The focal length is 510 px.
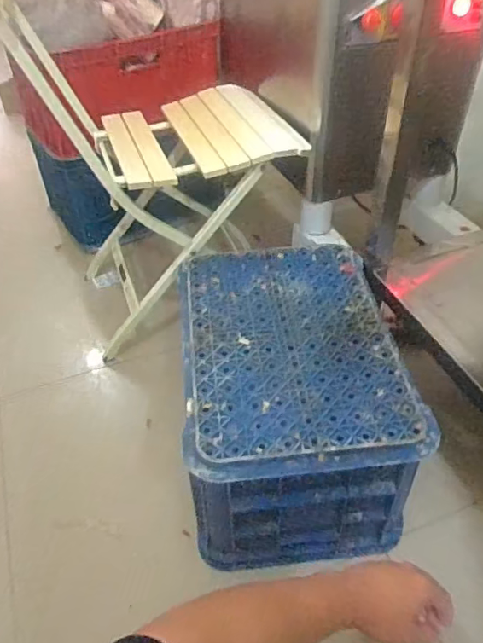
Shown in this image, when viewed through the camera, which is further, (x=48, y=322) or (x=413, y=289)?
(x=48, y=322)

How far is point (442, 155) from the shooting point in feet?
4.038

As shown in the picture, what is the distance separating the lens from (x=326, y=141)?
3.637 ft

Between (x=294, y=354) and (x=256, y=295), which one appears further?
(x=256, y=295)

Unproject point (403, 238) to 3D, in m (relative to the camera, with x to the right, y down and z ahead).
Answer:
(0.425, -0.219, 1.350)

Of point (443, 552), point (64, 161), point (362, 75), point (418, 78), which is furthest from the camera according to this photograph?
point (64, 161)

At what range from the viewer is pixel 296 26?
4.380 ft

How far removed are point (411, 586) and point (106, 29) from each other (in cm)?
128.4

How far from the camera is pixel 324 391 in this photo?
763 mm

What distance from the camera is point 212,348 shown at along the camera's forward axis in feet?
2.718

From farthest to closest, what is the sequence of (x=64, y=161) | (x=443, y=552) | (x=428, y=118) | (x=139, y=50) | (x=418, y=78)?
(x=64, y=161), (x=139, y=50), (x=428, y=118), (x=443, y=552), (x=418, y=78)

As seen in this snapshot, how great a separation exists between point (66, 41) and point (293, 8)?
58.0 centimetres

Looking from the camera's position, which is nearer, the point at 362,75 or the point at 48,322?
the point at 362,75

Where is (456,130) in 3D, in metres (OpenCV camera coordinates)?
(0.503, -0.445, 1.200)

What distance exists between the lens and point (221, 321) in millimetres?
872

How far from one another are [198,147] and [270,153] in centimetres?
15.3

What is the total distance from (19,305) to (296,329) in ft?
3.266

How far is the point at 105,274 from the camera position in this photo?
145.4 cm

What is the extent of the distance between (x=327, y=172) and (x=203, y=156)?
0.299m

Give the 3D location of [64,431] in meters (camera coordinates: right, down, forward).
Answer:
(-0.367, 0.229, 1.064)

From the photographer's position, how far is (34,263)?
65.96 inches

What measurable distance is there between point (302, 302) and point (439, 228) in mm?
625

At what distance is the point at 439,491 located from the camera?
0.936 m
